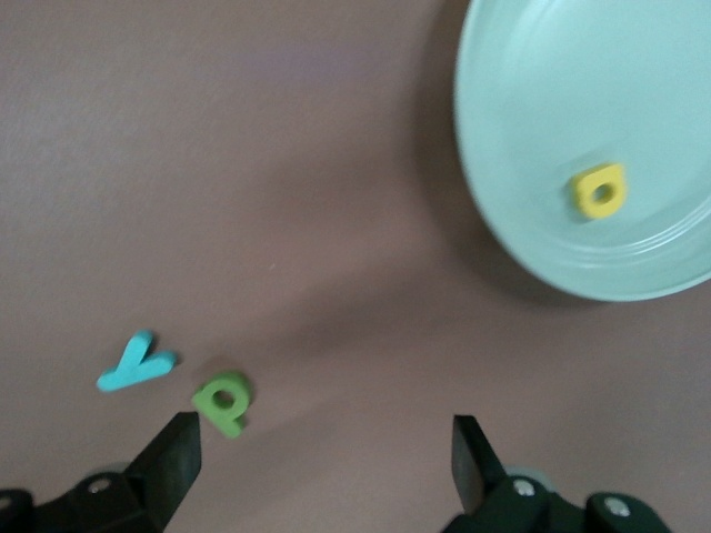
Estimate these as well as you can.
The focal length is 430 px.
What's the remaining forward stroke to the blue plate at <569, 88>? About 5.3 centimetres.
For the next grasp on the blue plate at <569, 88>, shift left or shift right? Right.
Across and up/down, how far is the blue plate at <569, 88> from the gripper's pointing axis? 11.1 centimetres to the right and 13.9 centimetres up.
